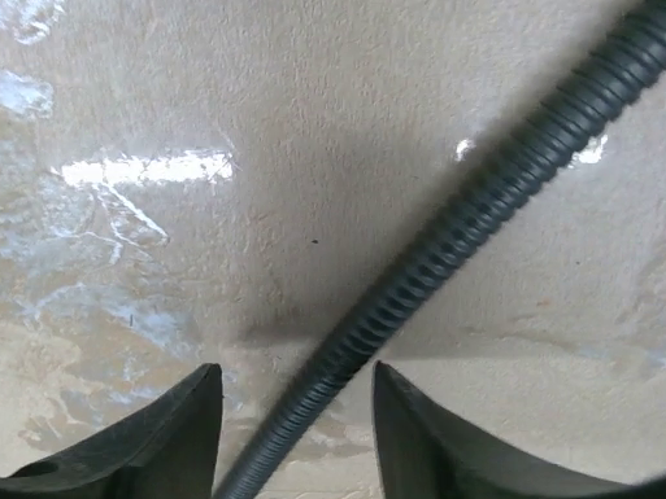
Q1. Compute the lateral displacement of the hose @ (648, 40) from the center of the fingertips. (Unit: meters)
A1. Right by 0.070 m.

Q2. Report the depth value at the hose @ (648, 40). (Unit: meters)
A2. 0.100 m.

